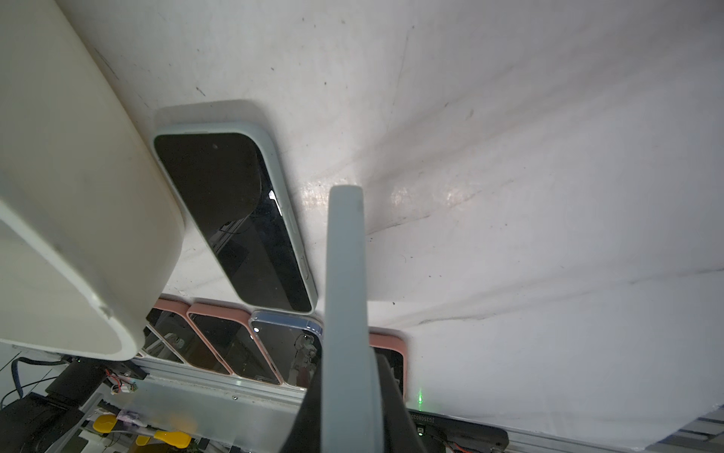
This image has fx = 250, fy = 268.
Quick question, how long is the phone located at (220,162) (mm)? 147 millimetres.
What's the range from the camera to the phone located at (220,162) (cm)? 13.9 centimetres.
